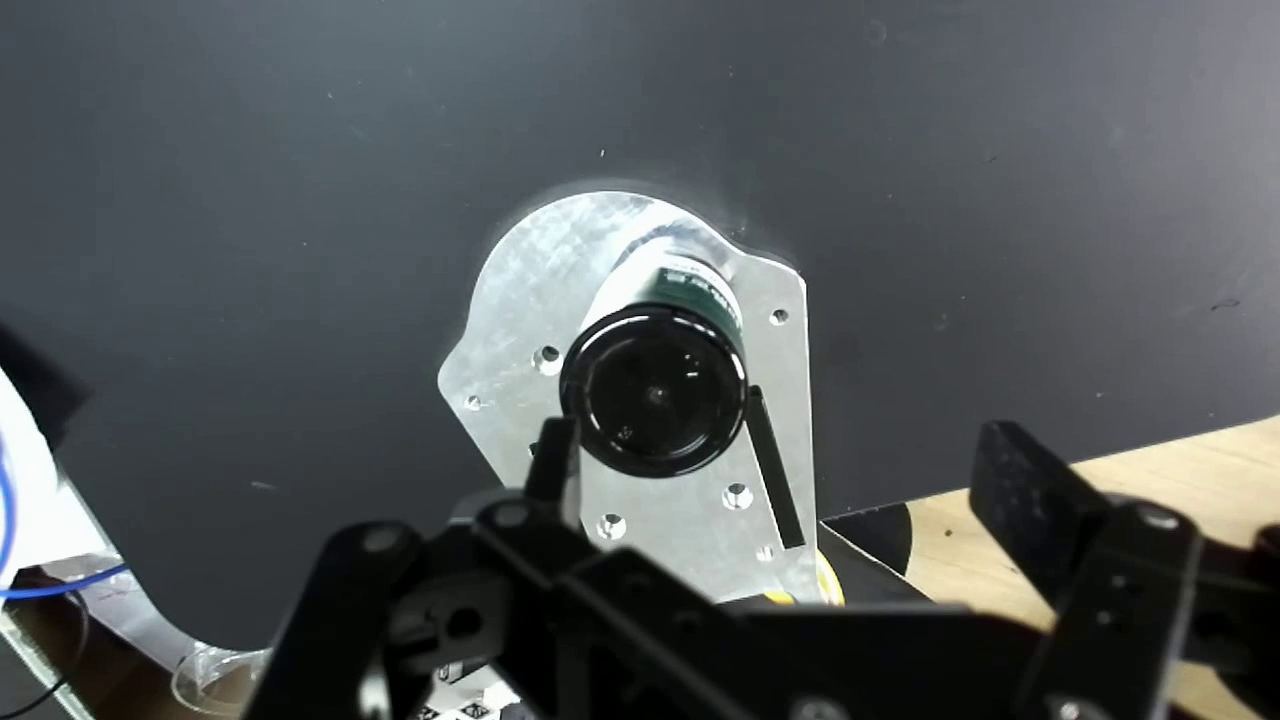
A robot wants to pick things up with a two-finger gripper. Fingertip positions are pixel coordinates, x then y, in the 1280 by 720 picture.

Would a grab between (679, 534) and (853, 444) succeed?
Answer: No

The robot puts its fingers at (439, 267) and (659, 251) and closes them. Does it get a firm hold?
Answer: No

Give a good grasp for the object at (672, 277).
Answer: [[542, 350], [774, 376]]

